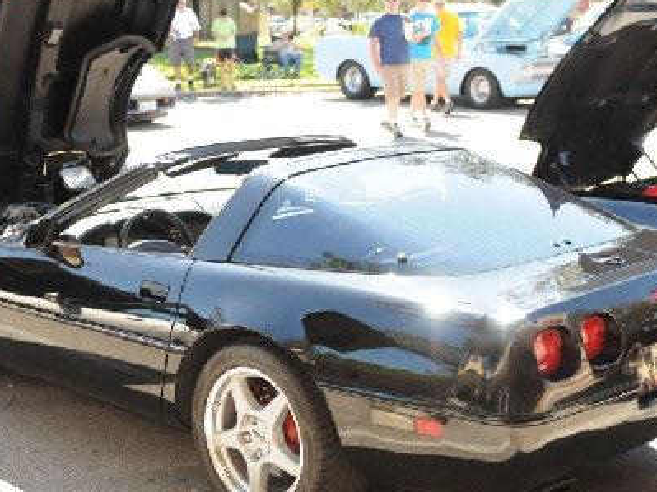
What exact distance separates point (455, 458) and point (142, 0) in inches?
177

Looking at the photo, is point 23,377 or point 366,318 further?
point 23,377

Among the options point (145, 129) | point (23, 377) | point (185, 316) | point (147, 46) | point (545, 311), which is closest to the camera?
point (545, 311)

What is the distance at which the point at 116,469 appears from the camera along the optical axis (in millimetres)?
4703

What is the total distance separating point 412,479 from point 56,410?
7.40ft

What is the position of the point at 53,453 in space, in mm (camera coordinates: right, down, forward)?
(-1088, 821, 4887)

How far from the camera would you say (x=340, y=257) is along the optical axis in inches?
158

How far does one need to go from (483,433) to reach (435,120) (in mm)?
14719

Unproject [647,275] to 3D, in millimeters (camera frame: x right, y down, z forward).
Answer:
(997, 93, 3918)

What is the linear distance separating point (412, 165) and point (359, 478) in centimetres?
128

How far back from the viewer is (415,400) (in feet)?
11.7

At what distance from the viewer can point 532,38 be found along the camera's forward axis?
766 inches

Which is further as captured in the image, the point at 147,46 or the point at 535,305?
the point at 147,46

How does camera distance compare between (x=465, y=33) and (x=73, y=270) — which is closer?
(x=73, y=270)

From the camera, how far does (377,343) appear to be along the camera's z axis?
3667 millimetres

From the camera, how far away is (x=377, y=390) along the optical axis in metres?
3.64

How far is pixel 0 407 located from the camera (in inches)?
215

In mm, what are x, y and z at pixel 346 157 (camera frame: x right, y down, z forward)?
(67, -329, 4619)

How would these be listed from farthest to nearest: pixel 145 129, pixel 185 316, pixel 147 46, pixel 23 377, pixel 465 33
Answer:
pixel 465 33
pixel 145 129
pixel 147 46
pixel 23 377
pixel 185 316

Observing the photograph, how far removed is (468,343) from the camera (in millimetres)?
3493

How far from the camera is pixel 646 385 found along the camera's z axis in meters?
3.78

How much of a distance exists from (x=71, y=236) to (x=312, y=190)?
1.25m

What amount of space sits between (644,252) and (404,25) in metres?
12.5
